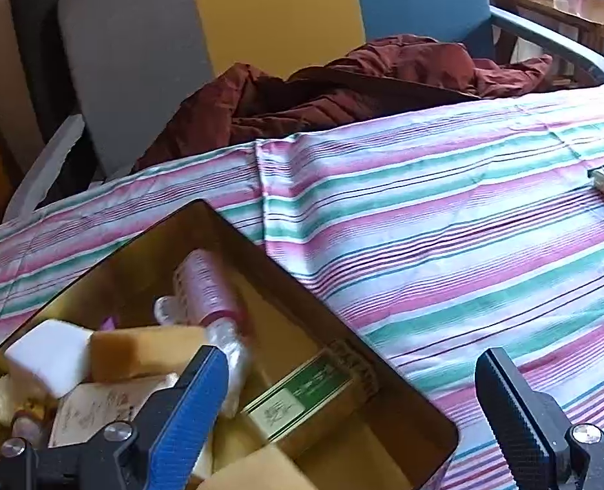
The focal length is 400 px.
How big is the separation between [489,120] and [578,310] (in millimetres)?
289

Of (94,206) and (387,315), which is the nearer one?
(387,315)

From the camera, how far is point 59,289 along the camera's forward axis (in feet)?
1.245

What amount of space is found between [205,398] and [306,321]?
0.171m

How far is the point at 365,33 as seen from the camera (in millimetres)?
865

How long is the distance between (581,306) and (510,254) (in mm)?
73

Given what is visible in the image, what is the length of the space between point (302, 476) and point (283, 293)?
0.430ft

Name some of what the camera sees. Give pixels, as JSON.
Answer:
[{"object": "gold tin", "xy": [411, 412]}]

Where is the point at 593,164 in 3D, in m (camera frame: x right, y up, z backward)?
(0.318, 0.091, -0.346)

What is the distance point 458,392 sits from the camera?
8.50 inches

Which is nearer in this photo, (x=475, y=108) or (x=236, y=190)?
(x=236, y=190)

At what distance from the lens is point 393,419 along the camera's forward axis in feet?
0.713

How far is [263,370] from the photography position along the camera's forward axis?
0.261 metres

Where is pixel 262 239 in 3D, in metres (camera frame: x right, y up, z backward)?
(-0.035, 0.005, -0.355)

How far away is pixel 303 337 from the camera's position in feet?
0.898

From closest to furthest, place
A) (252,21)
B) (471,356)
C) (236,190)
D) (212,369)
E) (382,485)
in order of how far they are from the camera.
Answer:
(212,369) → (382,485) → (471,356) → (236,190) → (252,21)

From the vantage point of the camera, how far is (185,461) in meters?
0.086

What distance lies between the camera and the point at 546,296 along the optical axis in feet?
0.822
